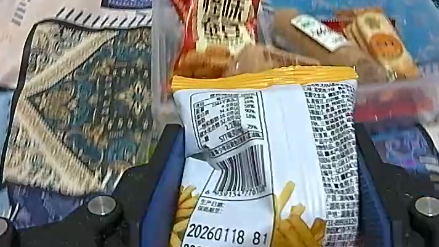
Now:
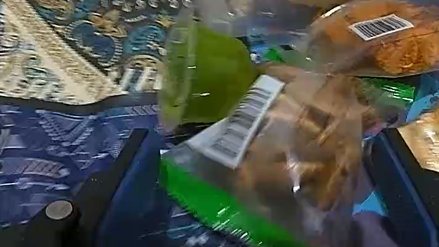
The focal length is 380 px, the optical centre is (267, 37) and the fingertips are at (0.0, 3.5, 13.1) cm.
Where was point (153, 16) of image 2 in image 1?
[129, 133]
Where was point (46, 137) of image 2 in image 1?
[47, 214]
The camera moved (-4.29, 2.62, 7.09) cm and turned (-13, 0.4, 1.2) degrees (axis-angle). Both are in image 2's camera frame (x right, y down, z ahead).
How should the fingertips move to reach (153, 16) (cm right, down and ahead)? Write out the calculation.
Match in image 1: (129, 133)
Lens distortion: too large to triangulate
Estimated depth: about 22.0 cm
Right of the camera: about -6.9 cm
Down from the camera: about -1.2 cm
From the fingertips = (right, down, depth) - fingertips = (-6.9, -1.2, 22.0) - (0.0, 3.5, 13.1) = (-6.9, -4.7, 8.9) cm
Between the fingers? no
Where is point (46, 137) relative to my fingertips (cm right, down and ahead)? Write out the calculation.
Match in image 1: (47, 214)
Lens distortion: too large to triangulate
Estimated depth: about 16.4 cm
Right of the camera: about -11.2 cm
Down from the camera: about 5.1 cm
From the fingertips = (right, down, depth) - fingertips = (-11.2, 5.1, 16.4) - (0.0, 3.5, 13.1) = (-11.2, 1.6, 3.3) cm
Between the fingers? no
